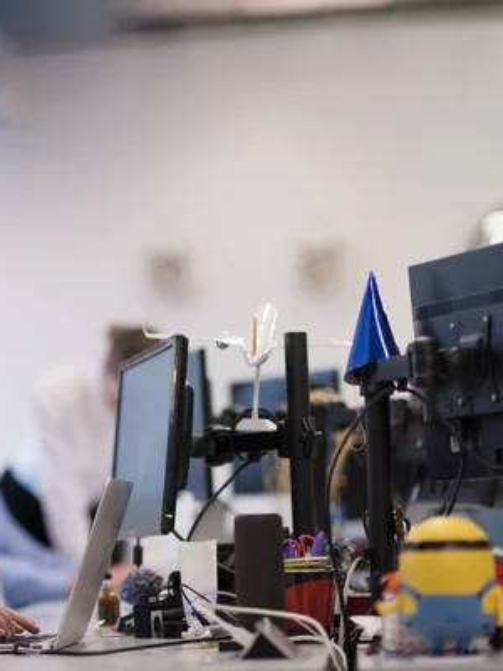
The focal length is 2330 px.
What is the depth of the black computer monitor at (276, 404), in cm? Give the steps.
Opposite edges: (274, 376), (274, 491)
Actual size ~ 21.3 cm
Size in pixels = 491 - 376 = 115 px
Depth = focal length * actual size / size in pixels = 2330 * 21.3 / 115 = 431.6 cm
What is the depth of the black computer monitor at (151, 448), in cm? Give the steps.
Opposite edges: (161, 341), (147, 536)
Actual size ~ 27.8 cm
Size in pixels = sqrt((161 - 147)**2 + (536 - 341)**2) = 196 px
Depth = focal length * actual size / size in pixels = 2330 * 27.8 / 196 = 330.5 cm
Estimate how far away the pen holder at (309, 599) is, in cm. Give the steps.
Opposite edges: (328, 568), (329, 632)
Actual size ~ 8.2 cm
Size in pixels = sqrt((329 - 328)**2 + (632 - 568)**2) = 64 px
Depth = focal length * actual size / size in pixels = 2330 * 8.2 / 64 = 298.5 cm
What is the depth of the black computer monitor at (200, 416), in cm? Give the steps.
Opposite edges: (200, 348), (199, 500)
Actual size ~ 26.2 cm
Size in pixels = sqrt((200 - 199)**2 + (500 - 348)**2) = 152 px
Depth = focal length * actual size / size in pixels = 2330 * 26.2 / 152 = 401.6 cm
